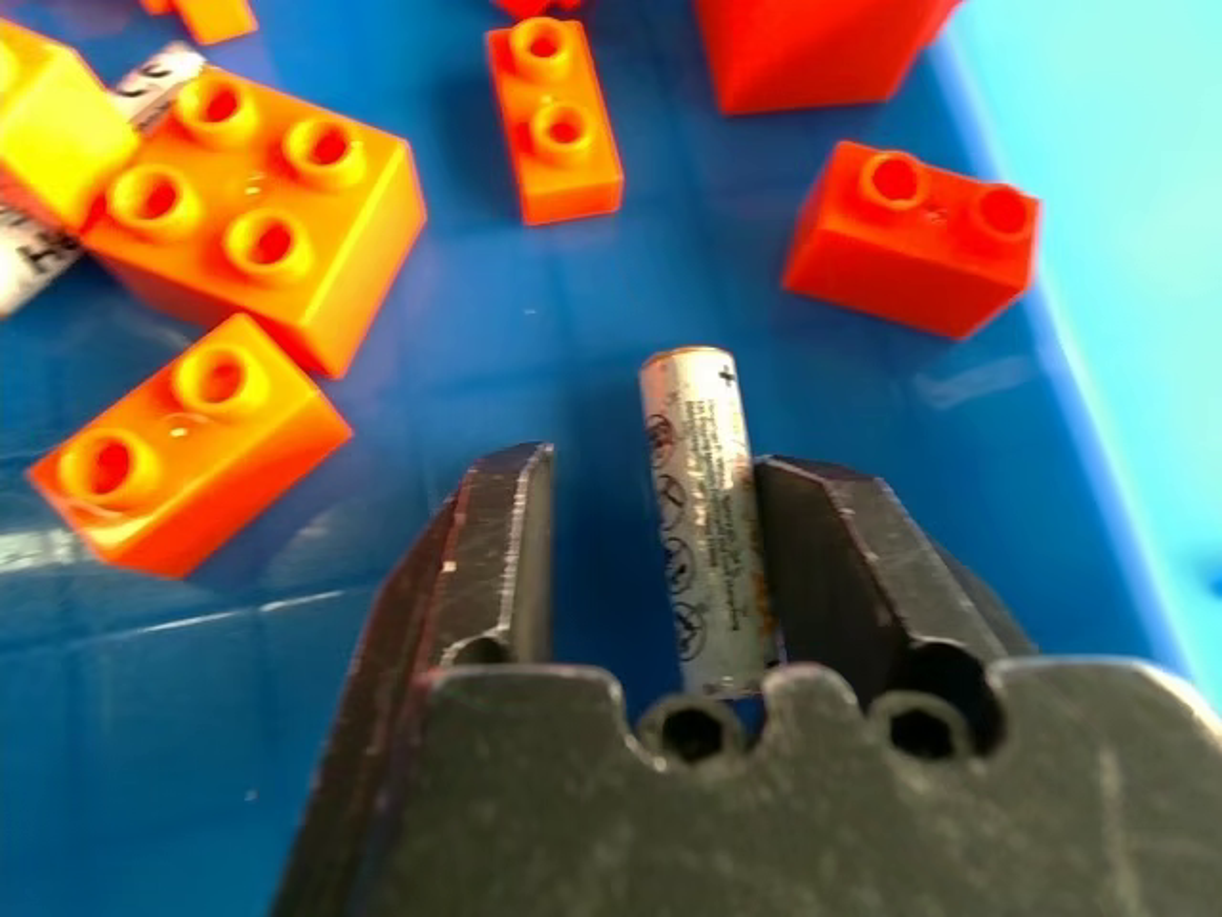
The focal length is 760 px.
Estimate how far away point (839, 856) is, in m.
0.049
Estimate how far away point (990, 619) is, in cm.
6.8
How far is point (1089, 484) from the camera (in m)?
0.107
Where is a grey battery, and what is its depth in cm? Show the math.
Position in the image: (695, 535)
Edge pixels: (682, 348), (736, 695)
Size in the image = sqrt((736 - 682)^2 + (695 - 348)^2) = 351 px
Physical size: about 5.0 cm
Distance = focal length * physical size / size in the image = 760 * 5.0 / 351 = 10.8 cm
